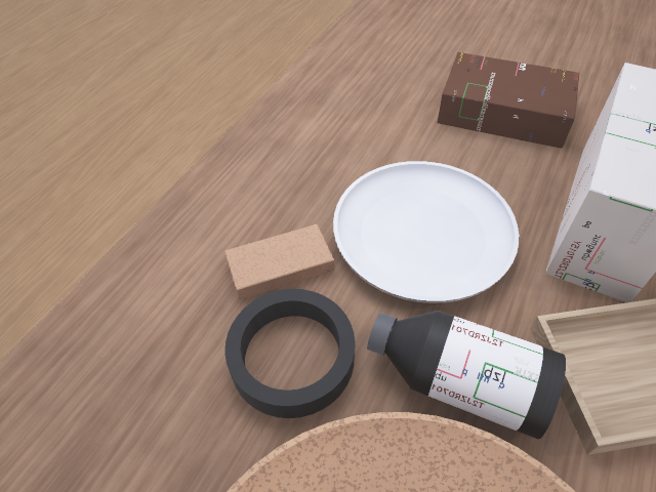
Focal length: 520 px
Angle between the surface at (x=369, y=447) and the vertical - 50°
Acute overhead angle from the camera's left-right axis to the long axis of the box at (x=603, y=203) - 63°
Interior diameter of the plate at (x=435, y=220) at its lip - 161 millimeters
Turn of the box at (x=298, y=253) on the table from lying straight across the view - 20°
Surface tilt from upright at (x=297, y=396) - 90°
